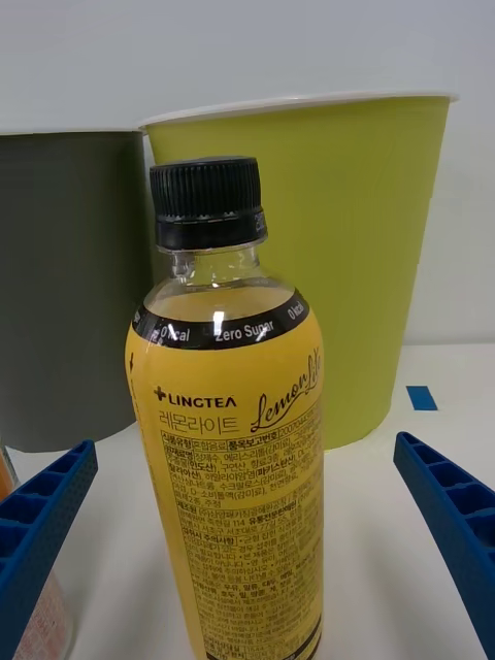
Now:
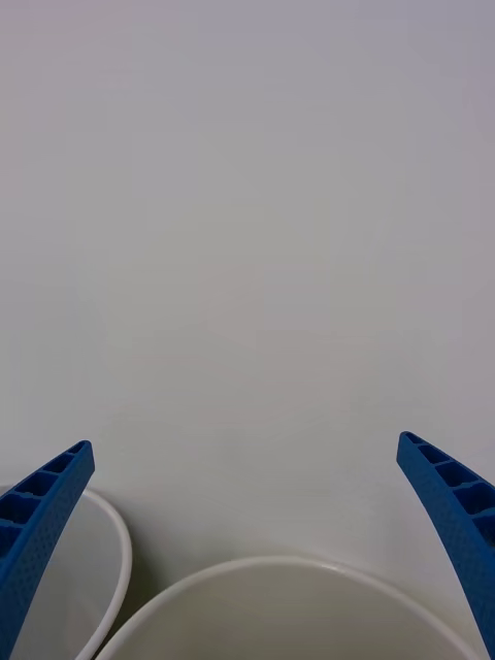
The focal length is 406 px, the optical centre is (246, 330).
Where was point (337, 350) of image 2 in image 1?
out of view
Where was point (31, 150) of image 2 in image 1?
out of view
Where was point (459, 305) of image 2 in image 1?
out of view
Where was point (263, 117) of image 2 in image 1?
out of view
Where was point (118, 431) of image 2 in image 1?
[101, 68]
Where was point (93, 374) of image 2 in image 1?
[68, 17]
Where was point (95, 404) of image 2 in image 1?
[76, 48]
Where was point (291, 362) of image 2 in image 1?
out of view
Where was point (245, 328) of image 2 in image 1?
out of view
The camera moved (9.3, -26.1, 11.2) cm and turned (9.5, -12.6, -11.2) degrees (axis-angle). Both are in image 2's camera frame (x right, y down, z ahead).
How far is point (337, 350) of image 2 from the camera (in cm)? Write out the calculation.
Match in image 1: out of view, so can't triangulate
Depth ≈ 23.3 cm
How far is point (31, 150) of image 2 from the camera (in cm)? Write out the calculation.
Match in image 1: out of view, so can't triangulate
Depth ≈ 29.1 cm
